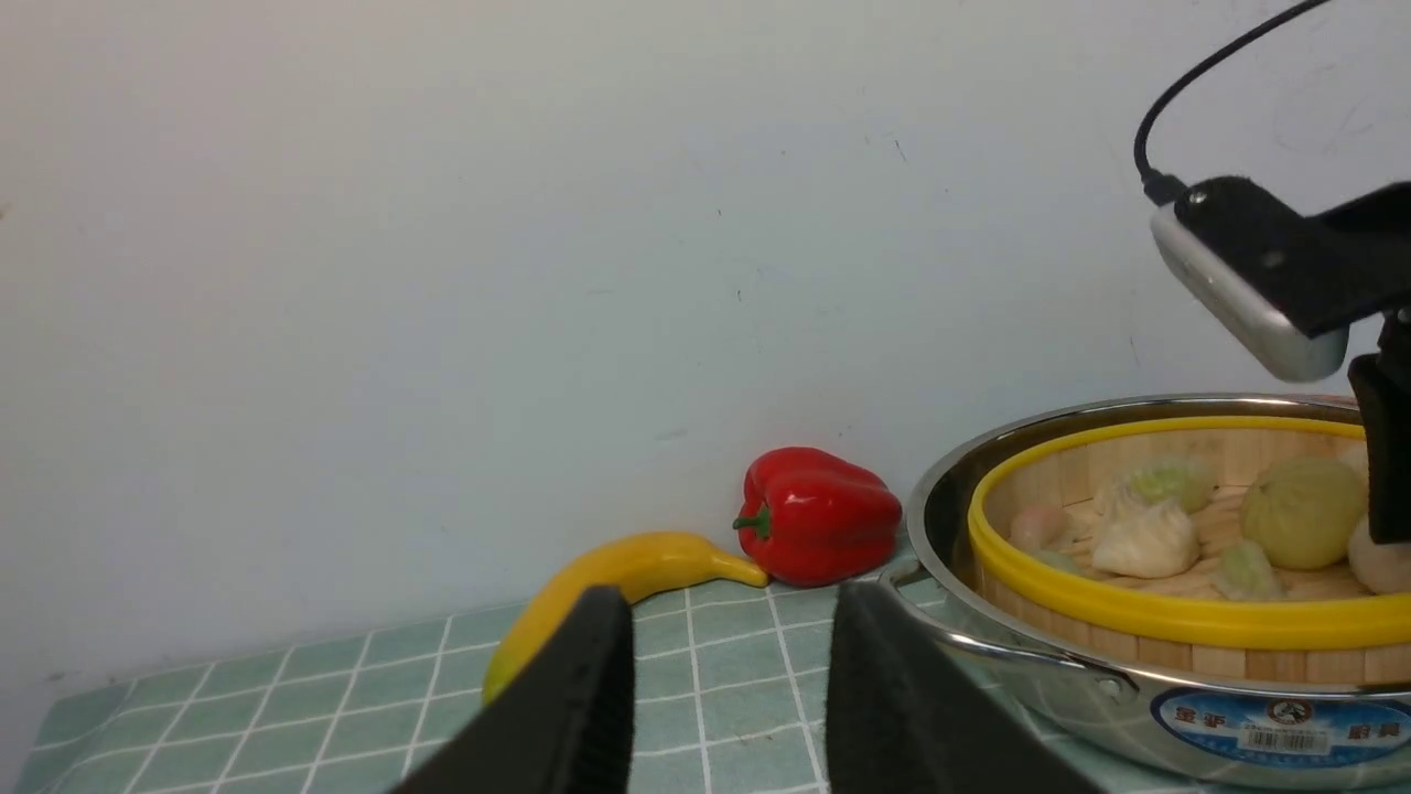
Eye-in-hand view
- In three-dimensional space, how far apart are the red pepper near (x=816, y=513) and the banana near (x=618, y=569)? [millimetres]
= 128
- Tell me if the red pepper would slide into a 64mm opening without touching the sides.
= Nope.
